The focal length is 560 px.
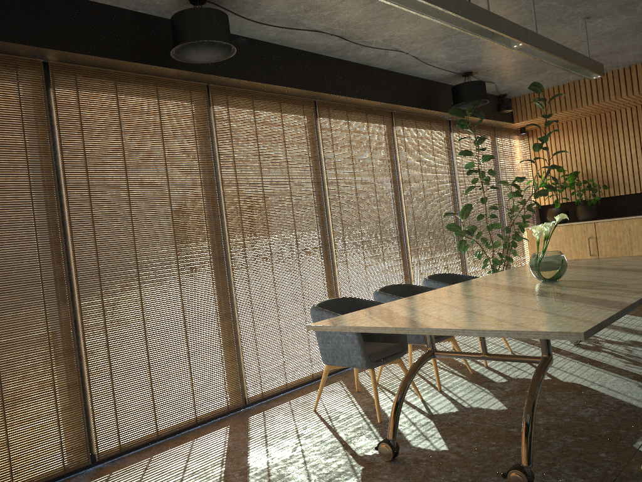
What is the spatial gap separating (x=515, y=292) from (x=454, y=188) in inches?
171

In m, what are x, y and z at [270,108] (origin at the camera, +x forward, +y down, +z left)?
(5.77, -1.37, 0.52)

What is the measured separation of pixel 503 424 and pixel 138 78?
13.1ft

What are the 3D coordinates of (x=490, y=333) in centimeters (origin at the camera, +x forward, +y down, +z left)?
(287, 48, -87)

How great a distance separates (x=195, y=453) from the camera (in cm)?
421

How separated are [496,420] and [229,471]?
6.51ft

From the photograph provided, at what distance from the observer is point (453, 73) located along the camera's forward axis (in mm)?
7465

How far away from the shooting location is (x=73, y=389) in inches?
162

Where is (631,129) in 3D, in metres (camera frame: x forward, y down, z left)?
(9.26, -1.85, -5.16)

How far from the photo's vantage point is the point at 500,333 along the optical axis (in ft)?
9.28

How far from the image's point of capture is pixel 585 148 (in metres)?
9.77

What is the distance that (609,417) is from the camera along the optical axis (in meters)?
3.94

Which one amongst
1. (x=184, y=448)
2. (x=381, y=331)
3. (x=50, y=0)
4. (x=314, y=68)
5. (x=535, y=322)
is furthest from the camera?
(x=314, y=68)

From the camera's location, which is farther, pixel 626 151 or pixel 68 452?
pixel 626 151

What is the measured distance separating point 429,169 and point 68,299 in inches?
208

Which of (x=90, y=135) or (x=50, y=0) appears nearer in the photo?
(x=50, y=0)

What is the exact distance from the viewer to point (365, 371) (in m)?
6.12

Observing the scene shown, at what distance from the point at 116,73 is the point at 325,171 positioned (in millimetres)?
2512

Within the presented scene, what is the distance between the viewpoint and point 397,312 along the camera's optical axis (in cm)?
388

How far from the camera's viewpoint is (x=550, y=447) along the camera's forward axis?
140 inches

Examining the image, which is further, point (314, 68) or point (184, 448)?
point (314, 68)

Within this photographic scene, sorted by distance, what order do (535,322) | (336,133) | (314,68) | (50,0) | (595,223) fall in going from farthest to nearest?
(595,223) > (336,133) > (314,68) > (50,0) > (535,322)

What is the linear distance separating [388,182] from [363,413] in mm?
3353
